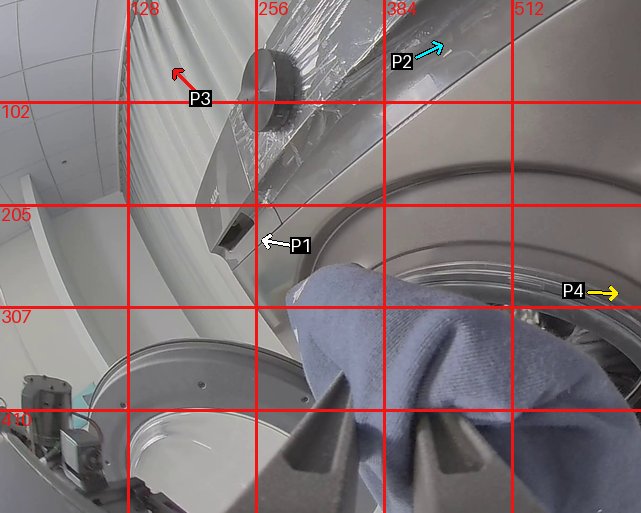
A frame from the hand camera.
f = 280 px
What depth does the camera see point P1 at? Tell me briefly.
The depth is 0.298 meters.

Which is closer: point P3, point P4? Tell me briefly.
The closer one is point P4.

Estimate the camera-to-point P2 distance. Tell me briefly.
About 0.095 meters from the camera.

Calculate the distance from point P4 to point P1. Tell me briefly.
The distance is about 0.300 meters.

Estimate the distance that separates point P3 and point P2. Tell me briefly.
Roughly 1.750 meters in a straight line.

